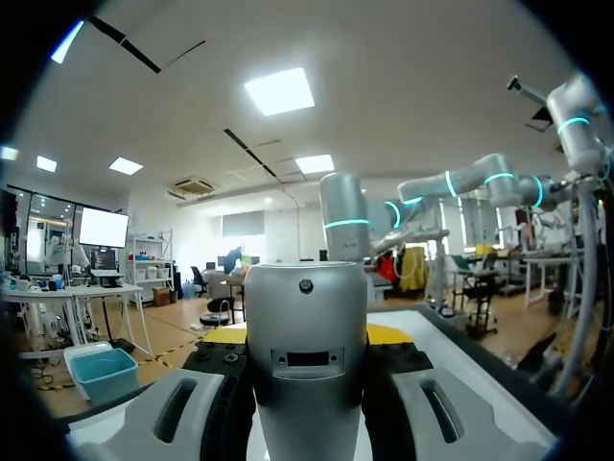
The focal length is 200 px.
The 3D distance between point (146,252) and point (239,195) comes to 8.8 ft.
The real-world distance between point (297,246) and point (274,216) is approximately 3.4 ft.
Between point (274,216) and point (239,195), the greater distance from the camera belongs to point (274,216).
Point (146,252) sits 11.8 ft from the camera.
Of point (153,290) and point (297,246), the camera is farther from point (297,246).
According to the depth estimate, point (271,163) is 10.9 ft from the camera.
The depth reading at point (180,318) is 8.9 ft.
